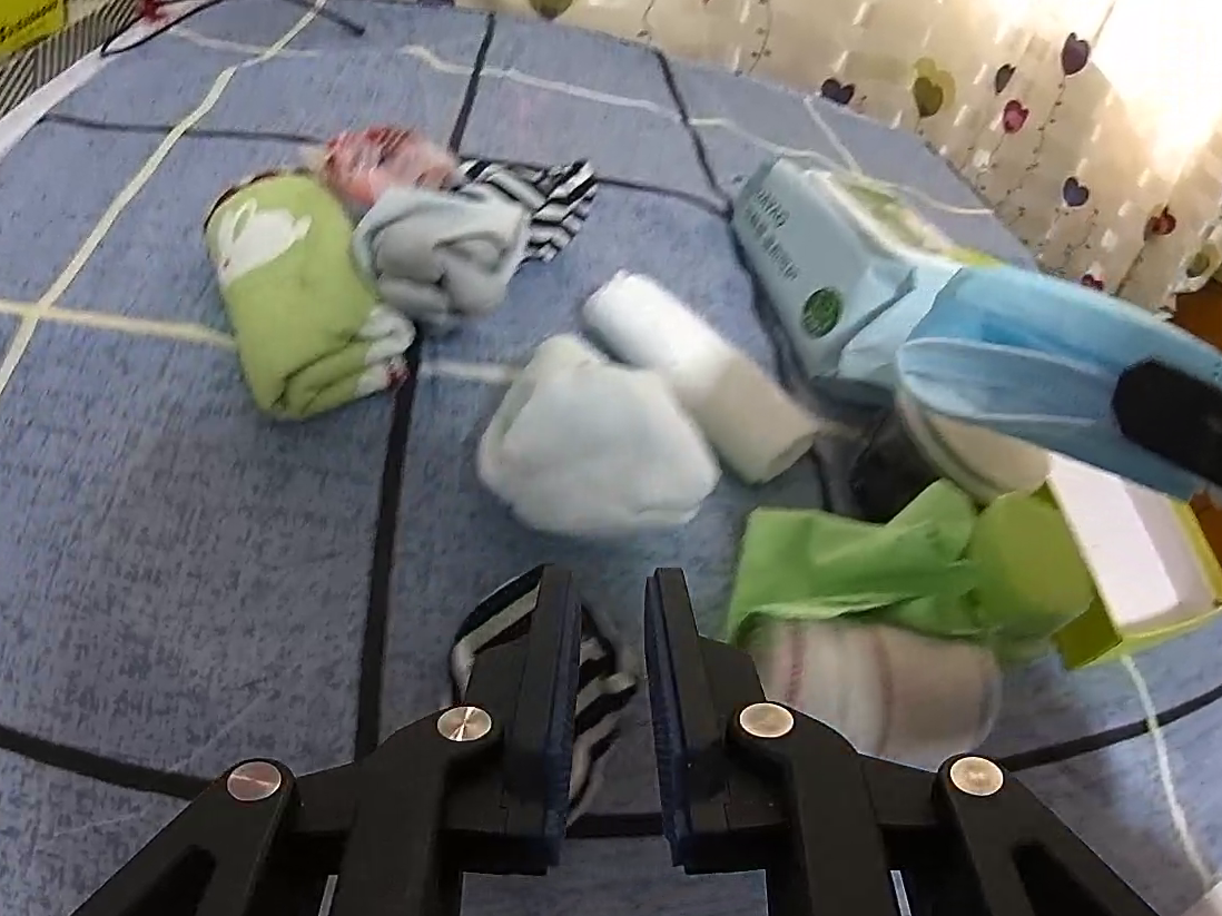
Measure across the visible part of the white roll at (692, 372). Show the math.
Real span ≈ 10.4 cm
Edges: (600, 288), (794, 464)
Span in pixels = √((794 − 600)² + (464 − 288)²) = 262 px
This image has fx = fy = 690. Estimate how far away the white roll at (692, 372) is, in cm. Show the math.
Distance from the camera = focal length × real span / span in pixels = 690 × 10.4 / 262 = 27.4 cm
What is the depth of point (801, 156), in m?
0.516
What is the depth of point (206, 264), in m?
0.248
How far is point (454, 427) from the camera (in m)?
0.232
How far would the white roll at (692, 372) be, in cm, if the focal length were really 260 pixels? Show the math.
Distance from the camera = focal length × real span / span in pixels = 260 × 10.4 / 262 = 10.3 cm
